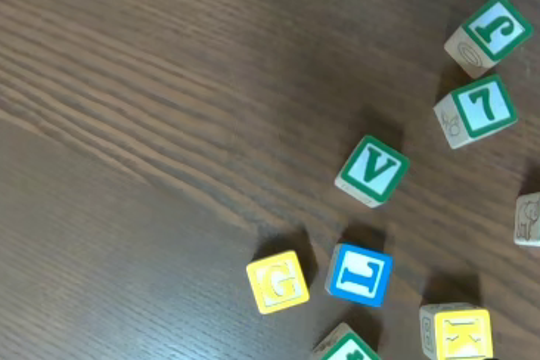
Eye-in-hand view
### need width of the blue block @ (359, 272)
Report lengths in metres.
0.032 m.

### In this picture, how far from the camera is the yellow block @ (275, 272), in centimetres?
27.6 cm.

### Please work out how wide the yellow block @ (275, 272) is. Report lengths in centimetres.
3.0 cm.

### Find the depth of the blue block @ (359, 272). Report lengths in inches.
10.7 in.

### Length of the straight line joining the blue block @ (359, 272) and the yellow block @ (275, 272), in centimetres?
4.7 cm.

